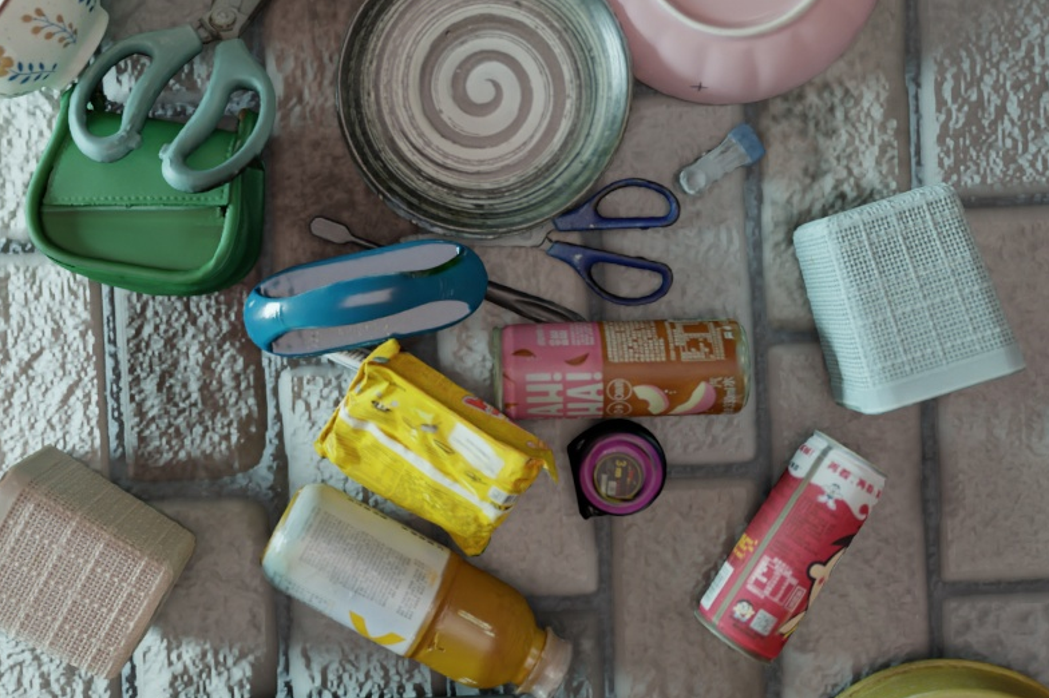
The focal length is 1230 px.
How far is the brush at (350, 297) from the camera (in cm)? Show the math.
Edges: (244, 325), (486, 271)
Real size across the line of sight ≈ 14.3 cm
Size in the image = √((486 - 244)² + (325 - 271)²) = 248 px
Depth = focal length × real size / size in the image = 1230 × 14.3 / 248 = 70.9 cm
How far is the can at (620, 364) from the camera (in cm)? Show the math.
Edges: (495, 372), (747, 365)
Real size across the line of sight ≈ 14.9 cm
Size in the image = √((747 - 495)² + (372 - 365)²) = 252 px
Depth = focal length × real size / size in the image = 1230 × 14.9 / 252 = 72.7 cm
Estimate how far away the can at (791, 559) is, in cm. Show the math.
Edges: (852, 451), (728, 644)
Real size across the line of sight ≈ 13.6 cm
Size in the image = √((852 - 728)² + (644 - 451)²) = 229 px
Depth = focal length × real size / size in the image = 1230 × 13.6 / 229 = 73.0 cm
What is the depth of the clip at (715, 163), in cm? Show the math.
Edges: (684, 192), (756, 134)
Real size across the line of sight ≈ 5.6 cm
Size in the image = √((756 - 684)² + (192 - 134)²) = 92 px
Depth = focal length × real size / size in the image = 1230 × 5.6 / 92 = 74.9 cm
